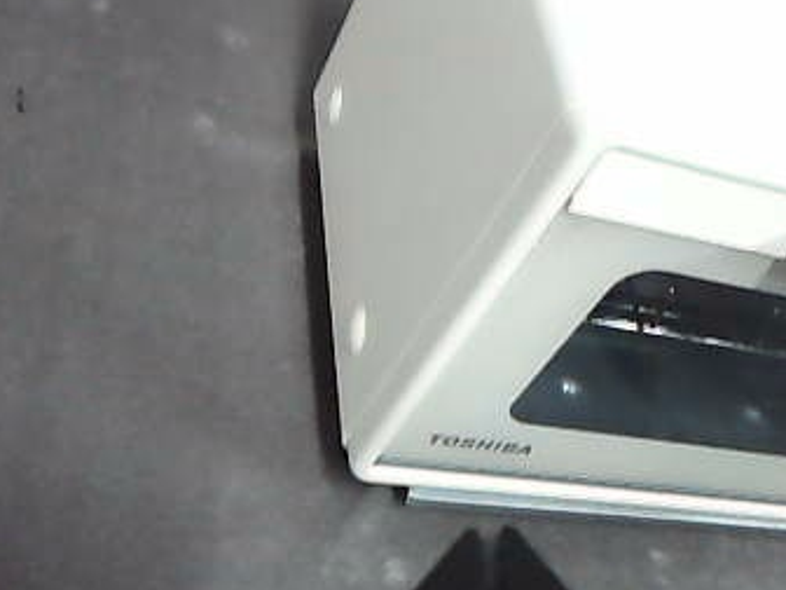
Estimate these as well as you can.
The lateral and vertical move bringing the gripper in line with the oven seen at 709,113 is six centimetres right and two centimetres up.
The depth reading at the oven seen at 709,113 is twenty-eight centimetres.
